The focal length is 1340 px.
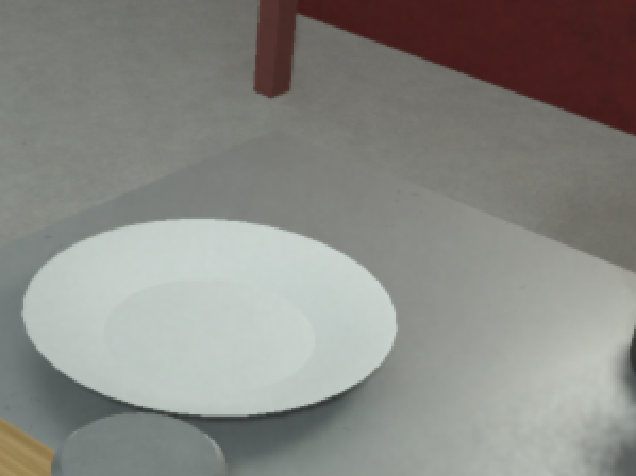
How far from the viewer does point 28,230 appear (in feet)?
7.875

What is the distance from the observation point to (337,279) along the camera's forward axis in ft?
2.945

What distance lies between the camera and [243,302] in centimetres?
88.5

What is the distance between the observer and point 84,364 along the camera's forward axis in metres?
0.787

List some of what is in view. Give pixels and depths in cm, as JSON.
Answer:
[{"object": "plate", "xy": [209, 317], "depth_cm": 86.5}]

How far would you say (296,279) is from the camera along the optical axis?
907 mm

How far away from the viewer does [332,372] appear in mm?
805

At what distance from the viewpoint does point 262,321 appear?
34.12 inches
